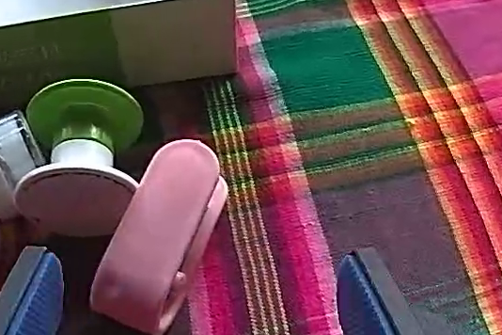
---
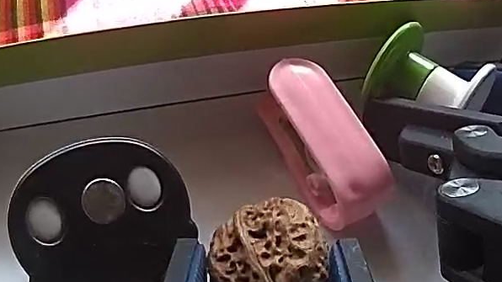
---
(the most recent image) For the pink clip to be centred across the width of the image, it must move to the left.
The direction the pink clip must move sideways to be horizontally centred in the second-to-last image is right.
